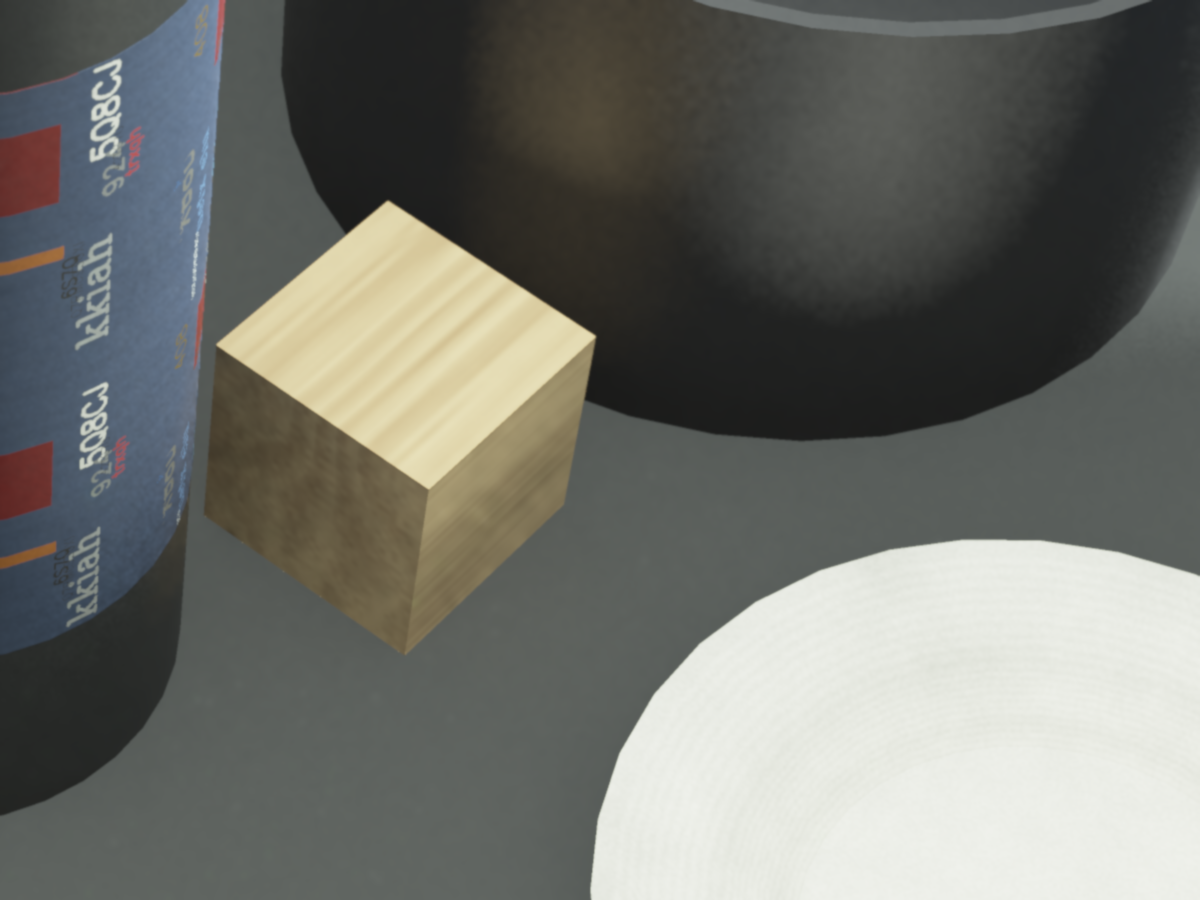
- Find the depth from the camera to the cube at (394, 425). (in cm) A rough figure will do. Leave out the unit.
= 56
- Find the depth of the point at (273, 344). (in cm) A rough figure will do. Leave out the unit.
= 57
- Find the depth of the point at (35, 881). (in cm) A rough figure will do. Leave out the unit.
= 55
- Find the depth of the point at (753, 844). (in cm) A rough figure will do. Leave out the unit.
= 56
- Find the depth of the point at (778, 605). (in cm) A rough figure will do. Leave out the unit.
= 58
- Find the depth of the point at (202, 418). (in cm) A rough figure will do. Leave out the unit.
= 61
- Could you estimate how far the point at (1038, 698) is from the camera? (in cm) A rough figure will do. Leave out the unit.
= 58
